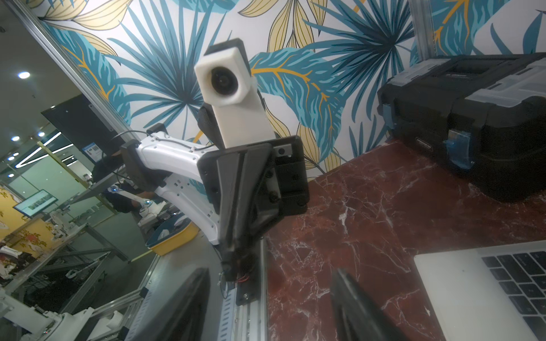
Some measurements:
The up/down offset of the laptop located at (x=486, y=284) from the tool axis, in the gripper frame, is 7.7 inches down.
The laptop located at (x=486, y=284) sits 11.6 inches from the camera.
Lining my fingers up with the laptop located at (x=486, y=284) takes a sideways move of 13.2 inches to the right.
